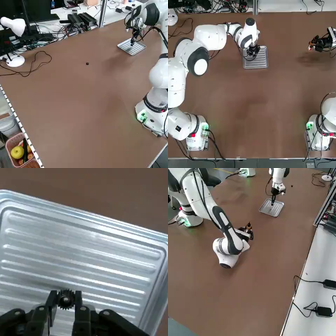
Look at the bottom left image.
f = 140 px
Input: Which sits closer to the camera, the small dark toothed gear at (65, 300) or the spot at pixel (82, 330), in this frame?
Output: the spot at pixel (82, 330)
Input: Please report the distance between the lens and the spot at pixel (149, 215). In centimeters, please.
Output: About 18.2 centimeters from the camera.
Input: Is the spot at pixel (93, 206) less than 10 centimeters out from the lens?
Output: nope
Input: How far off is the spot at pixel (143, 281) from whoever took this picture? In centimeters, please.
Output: Estimated at 19.6 centimeters.
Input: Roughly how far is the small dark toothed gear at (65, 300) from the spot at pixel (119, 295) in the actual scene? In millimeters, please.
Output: They're about 86 millimeters apart.
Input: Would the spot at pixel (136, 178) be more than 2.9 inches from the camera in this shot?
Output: yep
